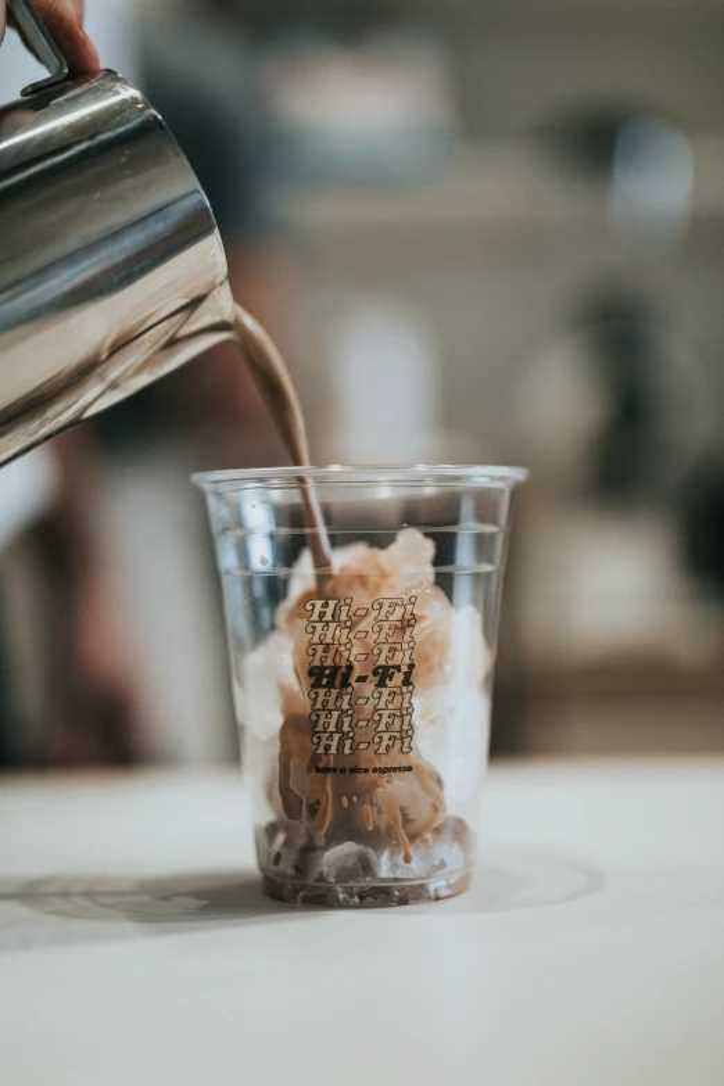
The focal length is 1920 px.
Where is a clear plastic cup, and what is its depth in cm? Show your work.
Pixel: (365, 670)
Opposite edges: (361, 470), (365, 903)
Span in the image = √((365 − 361)² + (903 − 470)²) = 433 px
Real span ≈ 11.9 cm
Distance from the camera = focal length × real span / span in the image = 1920 × 11.9 / 433 = 52.8 cm
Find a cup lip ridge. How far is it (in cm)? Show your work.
Pixel: (364, 475)
Opposite edges: (192, 477), (527, 472)
Span in the image = √((527 − 192)² + (477 − 472)²) = 335 px
Real span ≈ 9.2 cm
Distance from the camera = focal length × real span / span in the image = 1920 × 9.2 / 335 = 52.7 cm
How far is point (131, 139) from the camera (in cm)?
50.7
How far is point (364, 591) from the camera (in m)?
0.520
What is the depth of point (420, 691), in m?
0.524
